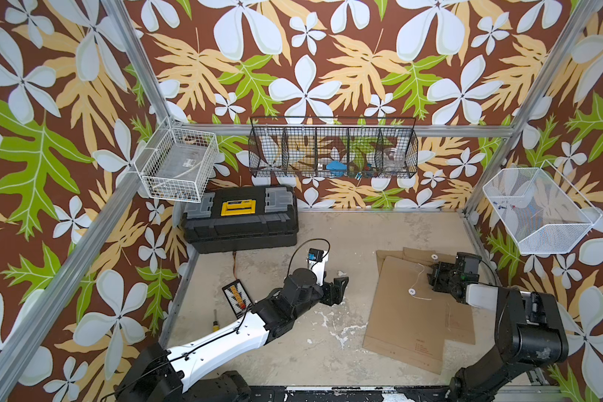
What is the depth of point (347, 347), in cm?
85.7
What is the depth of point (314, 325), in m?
0.90
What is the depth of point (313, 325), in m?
0.90
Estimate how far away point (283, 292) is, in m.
0.60
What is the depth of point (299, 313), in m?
0.63
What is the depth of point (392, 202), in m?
1.24
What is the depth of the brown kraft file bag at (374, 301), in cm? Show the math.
True size ~ 34.0 cm
Edge pixels: (362, 346), (385, 256)
Size in pixels = sqrt((385 - 362)**2 + (346 - 256)**2) = 93 px
Focal length ~ 270 px
Distance from the camera = focal length * true size / size in pixels = 270 * 34.0 / 93 = 98.7 cm
